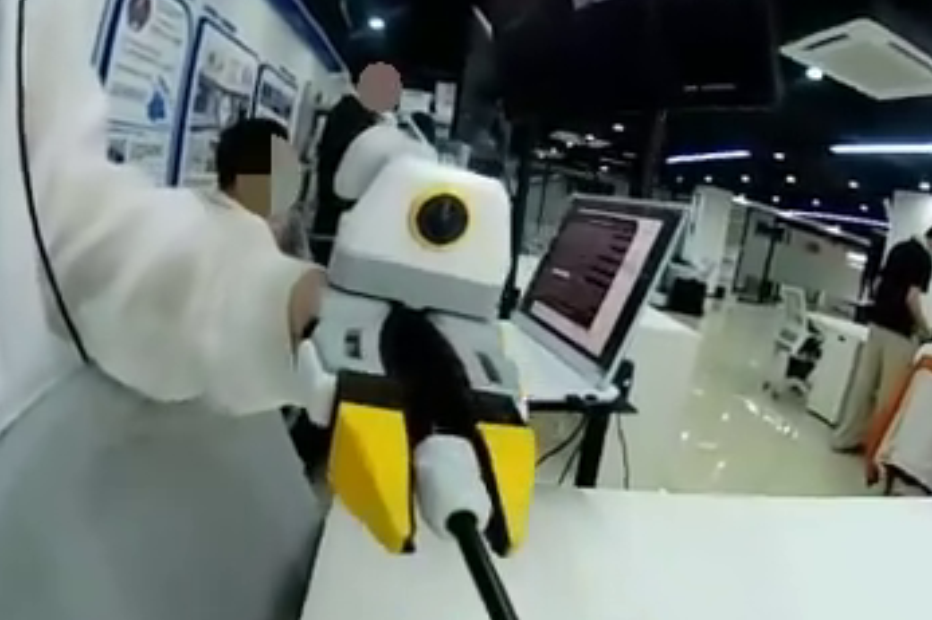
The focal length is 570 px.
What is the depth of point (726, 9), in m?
0.454
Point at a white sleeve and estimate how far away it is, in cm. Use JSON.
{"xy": [132, 280], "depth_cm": 26.5}
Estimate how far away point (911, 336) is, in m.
2.988
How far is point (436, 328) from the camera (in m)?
0.238
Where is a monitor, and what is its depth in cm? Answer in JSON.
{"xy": [592, 285], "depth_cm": 76.6}
